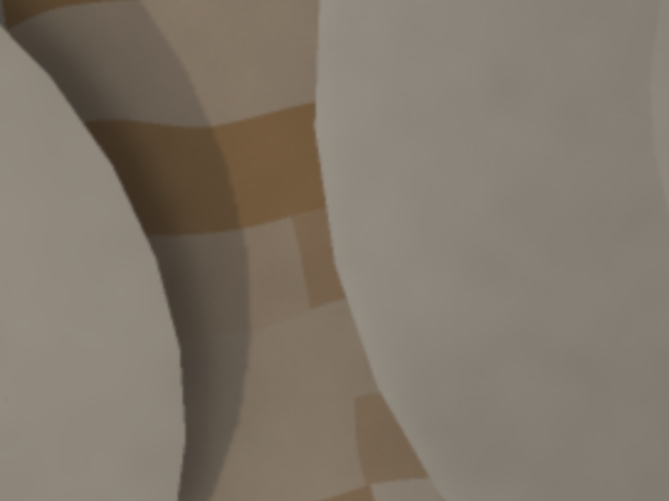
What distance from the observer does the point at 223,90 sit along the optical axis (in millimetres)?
211

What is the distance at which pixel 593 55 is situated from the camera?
0.202m

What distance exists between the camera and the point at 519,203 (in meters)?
0.206

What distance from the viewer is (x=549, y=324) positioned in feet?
0.697

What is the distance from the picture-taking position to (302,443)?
0.234 m
